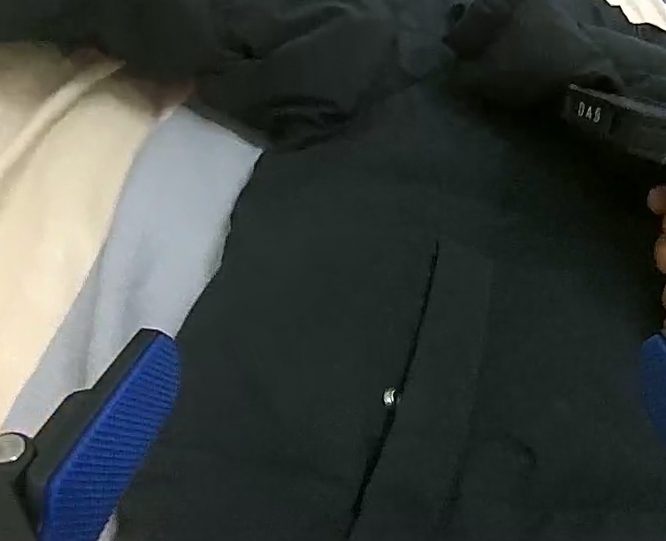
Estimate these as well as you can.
### Point (490, 226) is how far from point (177, 98)?
A: 13 cm
B: 20 cm
B

### Point (412, 258) is how far from point (310, 93)?
A: 6 cm
B: 12 cm
B

### Point (33, 193) is how far from point (578, 153)?
A: 82 cm
B: 31 cm
C: 50 cm
B

### What distance separates point (310, 93) from the camera?
A: 14 cm
B: 29 cm
B

### I'm trying to tell which is farther from the camera, point (77, 28) or point (177, 98).
A: point (177, 98)
B: point (77, 28)
A

### Range to point (412, 258)?
A: 43 cm
B: 23 cm
C: 80 cm
B

### Which one's further back, point (33, 193) or point (578, 153)?
A: point (33, 193)
B: point (578, 153)
B

